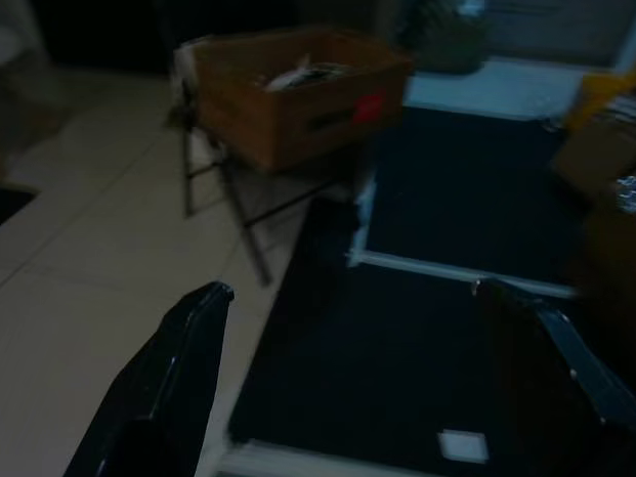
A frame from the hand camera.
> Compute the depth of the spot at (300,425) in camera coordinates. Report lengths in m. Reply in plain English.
I'd say 0.865 meters.
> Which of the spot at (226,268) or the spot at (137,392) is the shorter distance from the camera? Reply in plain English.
The nearer one is the spot at (137,392).
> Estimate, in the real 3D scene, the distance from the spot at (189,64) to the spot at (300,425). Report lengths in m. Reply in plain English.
Close to 0.818 meters.
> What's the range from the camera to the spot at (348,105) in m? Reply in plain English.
I'd say 0.933 meters.
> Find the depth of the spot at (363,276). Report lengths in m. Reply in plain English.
Roughly 1.189 meters.
